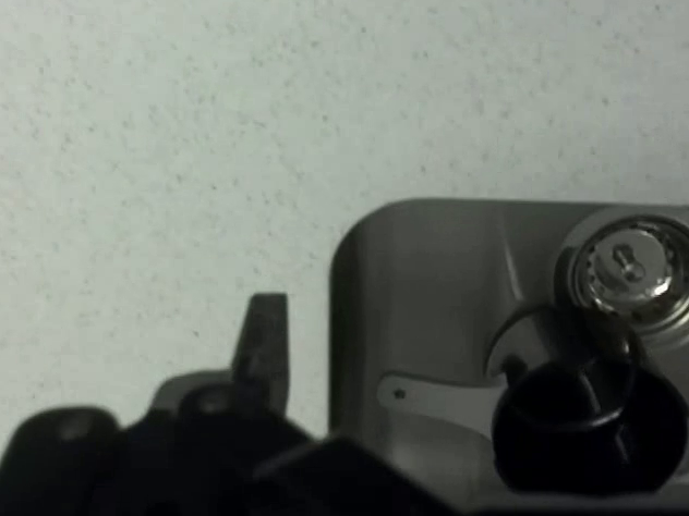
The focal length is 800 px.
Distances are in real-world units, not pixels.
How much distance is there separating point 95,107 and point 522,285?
12.40 inches

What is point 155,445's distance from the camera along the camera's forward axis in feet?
0.377

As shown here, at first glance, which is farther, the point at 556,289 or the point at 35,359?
the point at 556,289

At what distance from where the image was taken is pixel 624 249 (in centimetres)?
54.2

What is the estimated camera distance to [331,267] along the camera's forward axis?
1.237 feet

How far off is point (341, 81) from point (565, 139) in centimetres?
9.9

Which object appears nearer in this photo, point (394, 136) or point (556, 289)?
point (394, 136)

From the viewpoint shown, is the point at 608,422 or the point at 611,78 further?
the point at 608,422

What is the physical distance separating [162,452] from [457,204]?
429 millimetres

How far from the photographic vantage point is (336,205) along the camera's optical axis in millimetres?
363

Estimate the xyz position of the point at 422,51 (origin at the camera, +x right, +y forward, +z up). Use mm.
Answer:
(33, 332, 87)

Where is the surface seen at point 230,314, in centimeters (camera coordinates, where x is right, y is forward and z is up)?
(-5.5, 39.1, -2.7)

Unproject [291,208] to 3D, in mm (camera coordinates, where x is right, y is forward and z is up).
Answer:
(-24, 366, 23)

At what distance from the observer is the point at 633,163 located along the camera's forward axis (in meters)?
0.343

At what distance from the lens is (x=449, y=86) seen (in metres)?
0.336

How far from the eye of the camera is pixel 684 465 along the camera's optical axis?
495 millimetres

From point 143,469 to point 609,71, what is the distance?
27.7 cm

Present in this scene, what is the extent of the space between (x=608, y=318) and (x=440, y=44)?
0.281m

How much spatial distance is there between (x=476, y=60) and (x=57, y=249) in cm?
21.6

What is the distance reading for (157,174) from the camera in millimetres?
365

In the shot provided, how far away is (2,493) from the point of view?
0.320 ft

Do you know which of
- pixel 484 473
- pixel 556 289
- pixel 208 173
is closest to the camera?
pixel 208 173

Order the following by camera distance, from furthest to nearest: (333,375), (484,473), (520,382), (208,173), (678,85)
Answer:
(484,473), (520,382), (333,375), (208,173), (678,85)
